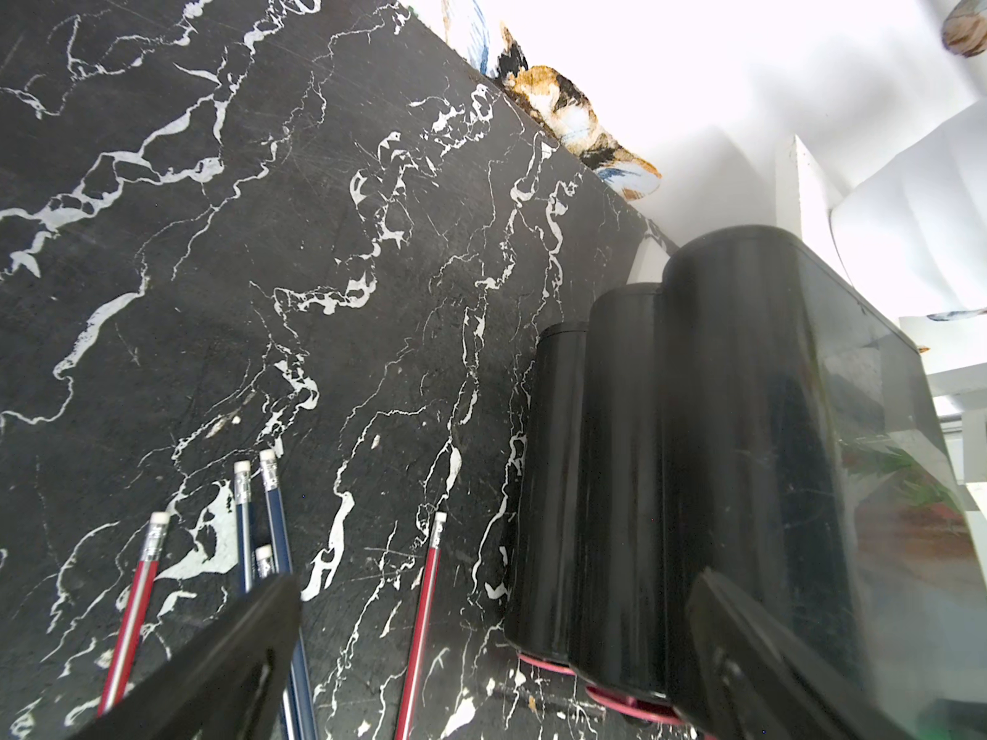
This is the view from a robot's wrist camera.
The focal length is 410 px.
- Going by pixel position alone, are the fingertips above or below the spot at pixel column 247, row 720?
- above
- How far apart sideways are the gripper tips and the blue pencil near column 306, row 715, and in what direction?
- 9.0 centimeters left
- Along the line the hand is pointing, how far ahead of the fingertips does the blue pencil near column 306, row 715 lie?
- 4.2 centimeters
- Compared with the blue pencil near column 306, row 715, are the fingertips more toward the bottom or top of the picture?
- top
